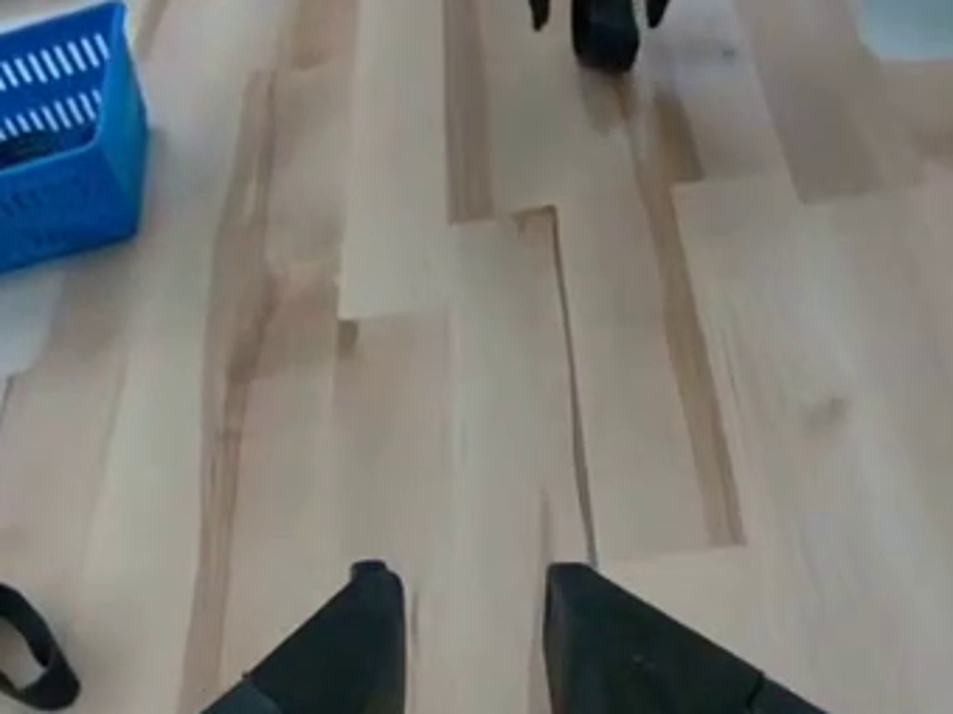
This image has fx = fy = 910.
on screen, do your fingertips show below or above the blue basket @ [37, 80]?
Below.
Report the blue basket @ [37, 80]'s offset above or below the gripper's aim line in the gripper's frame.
Up 7.1 centimetres.
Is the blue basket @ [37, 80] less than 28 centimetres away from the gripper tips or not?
No.
